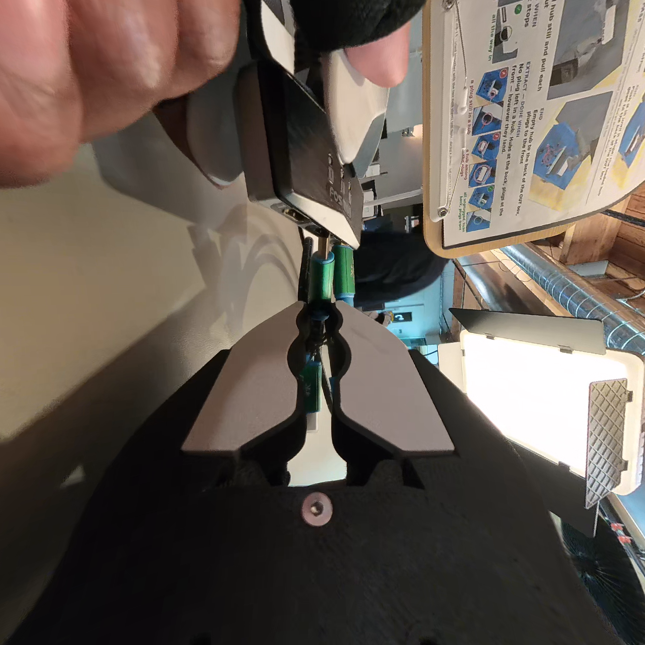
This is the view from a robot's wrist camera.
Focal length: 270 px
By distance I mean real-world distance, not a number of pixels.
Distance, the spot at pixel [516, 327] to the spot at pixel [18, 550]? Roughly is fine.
0.55m

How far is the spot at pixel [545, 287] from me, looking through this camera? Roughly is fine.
2.60m

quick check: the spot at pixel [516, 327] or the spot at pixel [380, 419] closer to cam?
the spot at pixel [380, 419]

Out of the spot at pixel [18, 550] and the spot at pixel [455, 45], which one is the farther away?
the spot at pixel [455, 45]

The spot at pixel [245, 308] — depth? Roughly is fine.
0.17m

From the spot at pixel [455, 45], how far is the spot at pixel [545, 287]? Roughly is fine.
3.07m

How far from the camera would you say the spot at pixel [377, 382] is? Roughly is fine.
0.08m

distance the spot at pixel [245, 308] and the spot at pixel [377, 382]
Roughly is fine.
0.11m

